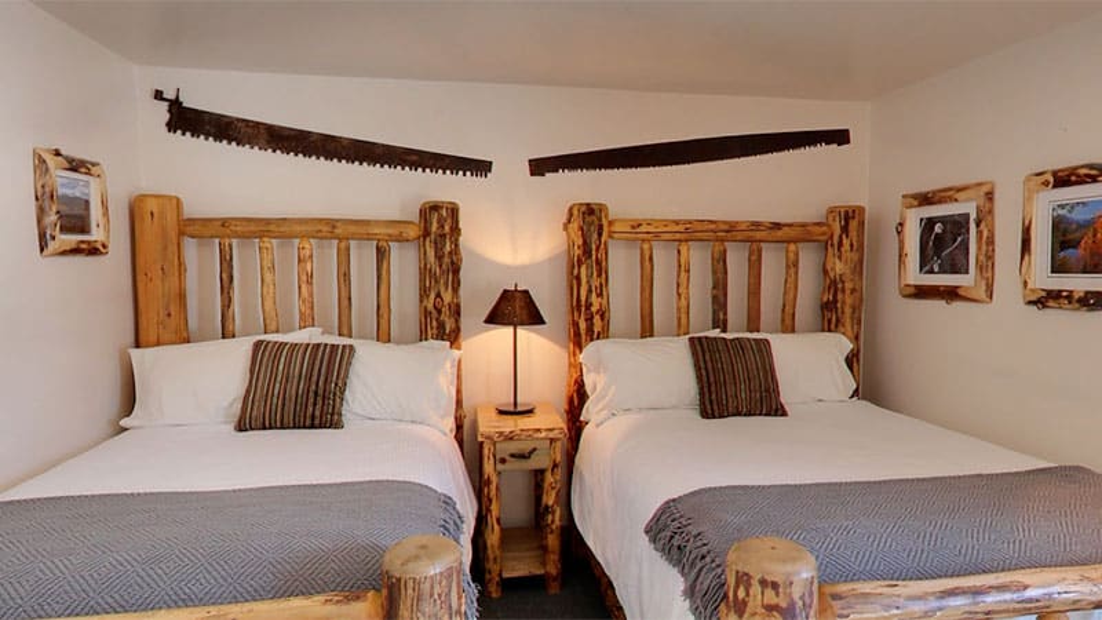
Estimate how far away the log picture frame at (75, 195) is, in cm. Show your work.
Endpoints: (58, 148), (64, 256)
True span ≈ 35.9 cm
Span in the image = √((64 - 58)² + (256 - 148)²) = 108 px
Focal length ≈ 640 px
Distance = focal length · true span / span in the image = 640 · 35.9 / 108 = 212.7 cm
